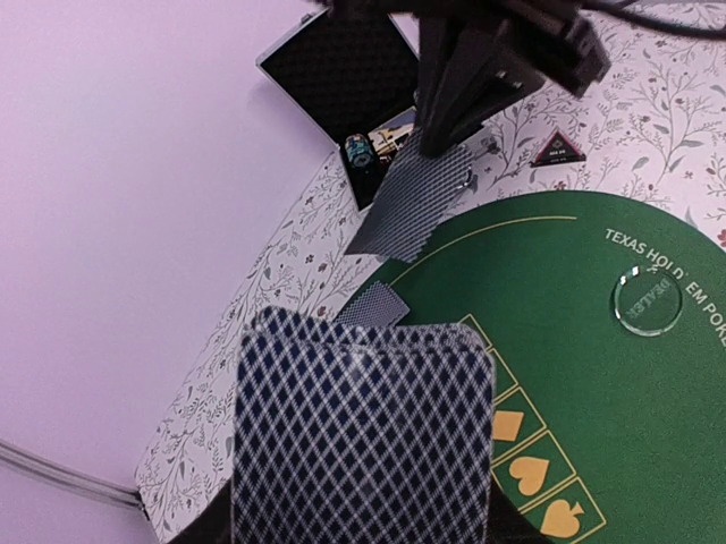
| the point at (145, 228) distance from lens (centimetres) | 53.0 |
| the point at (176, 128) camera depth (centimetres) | 53.1 |
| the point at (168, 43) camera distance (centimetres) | 48.7 |
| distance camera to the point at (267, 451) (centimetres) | 6.4 |
